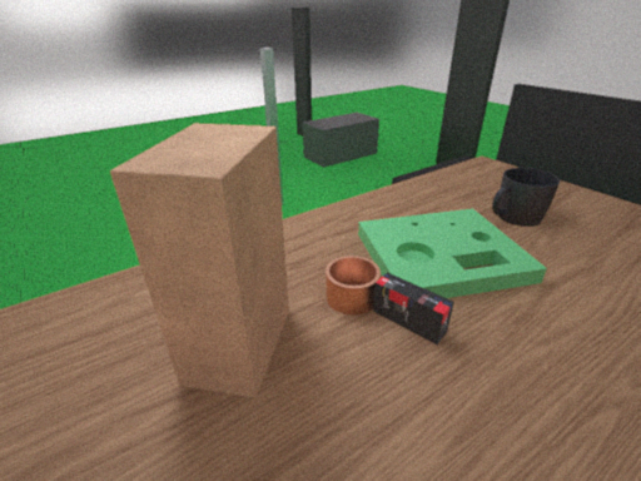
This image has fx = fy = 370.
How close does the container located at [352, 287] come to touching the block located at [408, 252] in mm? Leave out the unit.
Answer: 20
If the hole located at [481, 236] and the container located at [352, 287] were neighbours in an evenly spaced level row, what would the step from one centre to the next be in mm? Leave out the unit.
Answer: 223
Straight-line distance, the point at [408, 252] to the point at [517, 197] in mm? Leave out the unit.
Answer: 213
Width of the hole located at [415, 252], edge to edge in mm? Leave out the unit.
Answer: 52
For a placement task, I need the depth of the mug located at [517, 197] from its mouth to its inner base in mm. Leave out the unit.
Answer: 72
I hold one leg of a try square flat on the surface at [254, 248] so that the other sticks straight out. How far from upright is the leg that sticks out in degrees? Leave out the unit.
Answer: 90
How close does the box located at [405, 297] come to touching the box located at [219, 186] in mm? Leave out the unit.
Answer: 101
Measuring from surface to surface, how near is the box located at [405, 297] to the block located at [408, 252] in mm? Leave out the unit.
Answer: 5
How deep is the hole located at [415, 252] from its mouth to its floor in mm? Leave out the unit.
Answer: 15
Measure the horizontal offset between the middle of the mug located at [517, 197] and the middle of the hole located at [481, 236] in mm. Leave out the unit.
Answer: 150
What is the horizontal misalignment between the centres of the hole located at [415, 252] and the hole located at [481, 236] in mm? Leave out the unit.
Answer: 112
